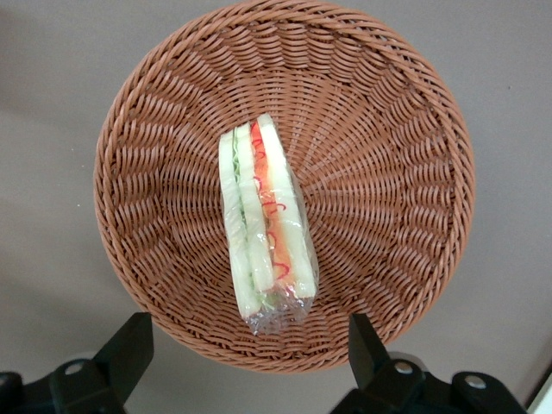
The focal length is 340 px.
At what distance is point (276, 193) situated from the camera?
0.729 ft

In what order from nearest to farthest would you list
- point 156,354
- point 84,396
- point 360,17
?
point 84,396
point 360,17
point 156,354

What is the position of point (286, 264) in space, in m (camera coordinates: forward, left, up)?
(0.201, -0.005, -0.032)

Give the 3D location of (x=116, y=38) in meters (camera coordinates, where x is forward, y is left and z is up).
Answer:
(0.288, 0.140, 0.150)

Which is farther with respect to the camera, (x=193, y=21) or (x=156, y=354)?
(x=156, y=354)

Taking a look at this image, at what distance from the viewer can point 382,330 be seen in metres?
0.28

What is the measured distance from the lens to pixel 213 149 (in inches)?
11.54

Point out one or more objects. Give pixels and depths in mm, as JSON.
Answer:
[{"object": "sandwich", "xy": [263, 224], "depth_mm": 212}, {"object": "basket", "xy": [414, 129], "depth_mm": 262}]

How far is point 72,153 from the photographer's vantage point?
1.018 ft

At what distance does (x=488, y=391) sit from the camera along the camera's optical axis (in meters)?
0.09

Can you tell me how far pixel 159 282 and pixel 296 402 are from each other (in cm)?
20.2

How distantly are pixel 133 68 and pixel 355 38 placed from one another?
19.2 centimetres

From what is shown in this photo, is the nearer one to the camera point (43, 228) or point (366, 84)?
point (366, 84)

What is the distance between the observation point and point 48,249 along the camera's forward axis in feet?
1.09

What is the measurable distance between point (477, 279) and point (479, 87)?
0.18 metres

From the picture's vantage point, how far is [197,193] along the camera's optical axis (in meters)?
0.30

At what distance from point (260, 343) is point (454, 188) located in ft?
0.68

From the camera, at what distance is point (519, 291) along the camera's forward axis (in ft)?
1.06
